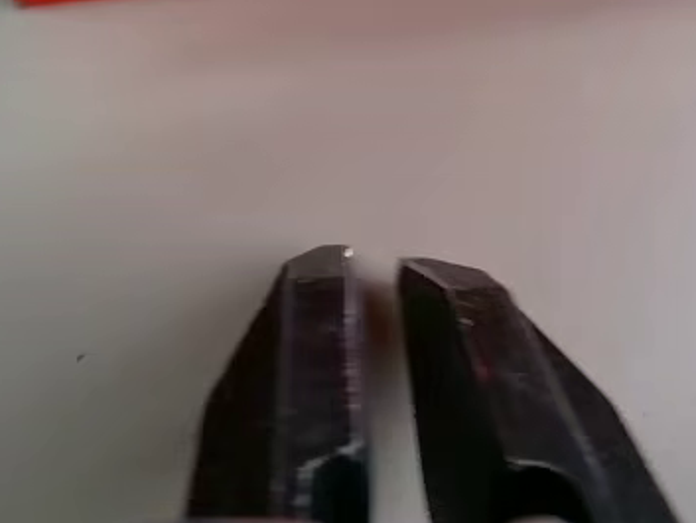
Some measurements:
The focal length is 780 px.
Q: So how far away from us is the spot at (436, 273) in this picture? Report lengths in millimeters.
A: 94 mm
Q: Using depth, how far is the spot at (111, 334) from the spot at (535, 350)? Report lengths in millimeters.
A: 54 mm
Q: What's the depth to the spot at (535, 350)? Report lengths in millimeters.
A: 77 mm
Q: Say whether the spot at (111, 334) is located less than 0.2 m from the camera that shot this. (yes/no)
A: Yes
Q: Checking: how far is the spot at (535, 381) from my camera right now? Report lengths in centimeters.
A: 7.3 cm
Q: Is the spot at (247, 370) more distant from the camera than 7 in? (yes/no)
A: No
